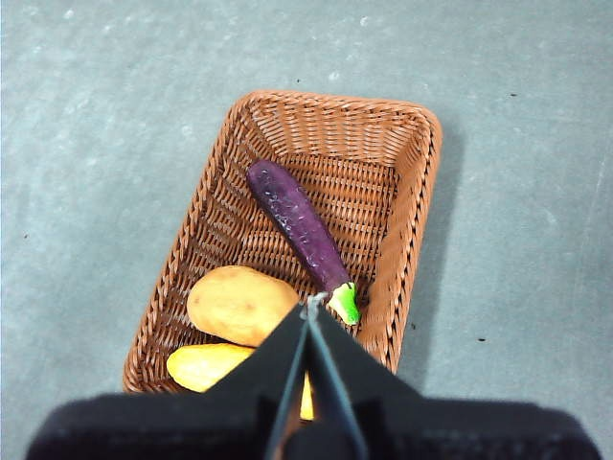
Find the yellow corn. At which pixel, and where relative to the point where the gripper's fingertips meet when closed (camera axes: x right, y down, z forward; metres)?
[205,366], offset (-0.078, 0.074, 0.179)

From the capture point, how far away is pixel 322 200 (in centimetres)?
40.7

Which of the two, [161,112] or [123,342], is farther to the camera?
[161,112]

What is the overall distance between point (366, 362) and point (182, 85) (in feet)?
1.587

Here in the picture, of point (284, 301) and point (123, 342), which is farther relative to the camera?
point (123, 342)

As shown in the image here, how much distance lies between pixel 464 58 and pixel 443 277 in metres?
0.239

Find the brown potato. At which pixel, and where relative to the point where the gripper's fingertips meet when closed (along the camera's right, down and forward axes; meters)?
(238, 304), offset (-0.055, 0.029, 0.180)

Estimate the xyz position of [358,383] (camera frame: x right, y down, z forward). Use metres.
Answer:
(0.008, 0.030, 0.083)

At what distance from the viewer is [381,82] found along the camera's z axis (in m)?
0.460

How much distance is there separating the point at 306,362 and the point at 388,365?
19.3 centimetres

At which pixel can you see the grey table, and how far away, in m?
[86,144], 0.490 m

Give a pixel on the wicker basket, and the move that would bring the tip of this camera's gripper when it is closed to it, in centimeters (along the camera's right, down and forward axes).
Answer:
(413, 193), offset (7.7, -5.4, 20.3)

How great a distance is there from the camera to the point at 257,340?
12.43 inches

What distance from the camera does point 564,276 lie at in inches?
13.78

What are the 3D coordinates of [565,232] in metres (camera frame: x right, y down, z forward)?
(0.210, 0.003, 0.364)

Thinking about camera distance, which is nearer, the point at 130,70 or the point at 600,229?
the point at 600,229

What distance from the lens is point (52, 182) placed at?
0.477 m

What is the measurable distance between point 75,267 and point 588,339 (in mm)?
457

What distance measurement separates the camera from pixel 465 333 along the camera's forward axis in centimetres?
34.6

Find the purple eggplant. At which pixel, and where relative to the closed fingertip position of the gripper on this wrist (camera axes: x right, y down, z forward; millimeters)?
[291, 219], offset (-19, -33, 225)

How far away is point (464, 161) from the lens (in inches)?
16.00

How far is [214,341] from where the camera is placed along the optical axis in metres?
0.360
